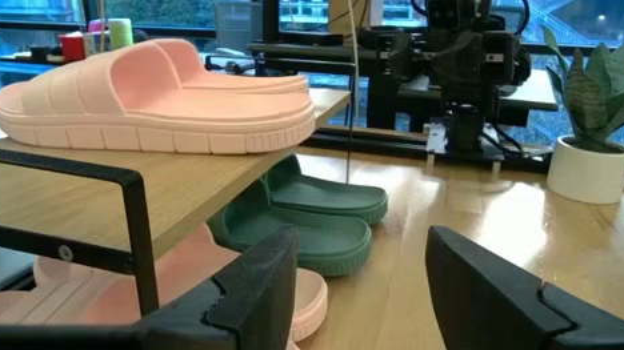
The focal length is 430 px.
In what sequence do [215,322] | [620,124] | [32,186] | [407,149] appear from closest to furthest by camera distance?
[215,322], [32,186], [620,124], [407,149]

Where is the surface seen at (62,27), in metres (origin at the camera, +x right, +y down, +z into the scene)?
(-2.050, -1.216, 3.557)

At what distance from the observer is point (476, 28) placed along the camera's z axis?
60.4cm

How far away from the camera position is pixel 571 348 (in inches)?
1.97

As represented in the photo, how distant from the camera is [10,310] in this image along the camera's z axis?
0.34 m

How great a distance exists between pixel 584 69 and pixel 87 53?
7.861 ft

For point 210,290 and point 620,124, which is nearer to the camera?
point 210,290

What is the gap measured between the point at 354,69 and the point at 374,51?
71 millimetres

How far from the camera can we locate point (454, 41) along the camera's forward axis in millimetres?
569

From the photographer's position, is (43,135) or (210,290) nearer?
(210,290)

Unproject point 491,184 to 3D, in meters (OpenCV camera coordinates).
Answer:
(0.279, 0.014, 0.662)

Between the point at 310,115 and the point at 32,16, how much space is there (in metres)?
4.19

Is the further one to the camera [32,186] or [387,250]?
[387,250]

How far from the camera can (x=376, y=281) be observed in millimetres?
420

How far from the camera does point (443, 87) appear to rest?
2.303 ft

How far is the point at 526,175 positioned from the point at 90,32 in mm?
2335

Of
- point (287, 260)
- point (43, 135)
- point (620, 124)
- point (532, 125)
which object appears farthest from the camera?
point (532, 125)

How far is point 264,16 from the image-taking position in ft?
3.99

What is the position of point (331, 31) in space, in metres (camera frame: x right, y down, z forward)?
(0.057, -0.422, 1.256)

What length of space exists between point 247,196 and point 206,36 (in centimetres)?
307.9

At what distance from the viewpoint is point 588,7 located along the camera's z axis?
2.89 metres

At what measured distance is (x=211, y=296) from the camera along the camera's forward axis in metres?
0.07

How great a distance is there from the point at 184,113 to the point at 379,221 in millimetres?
309
